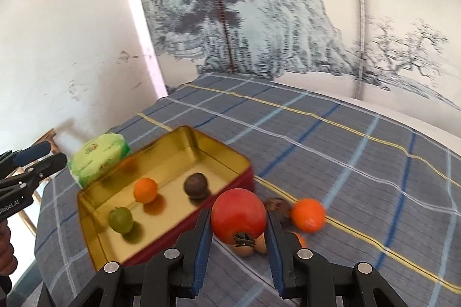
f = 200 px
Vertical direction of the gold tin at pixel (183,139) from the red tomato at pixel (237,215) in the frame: up
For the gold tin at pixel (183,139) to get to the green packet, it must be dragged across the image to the left.
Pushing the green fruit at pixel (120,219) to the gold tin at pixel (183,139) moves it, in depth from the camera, farther
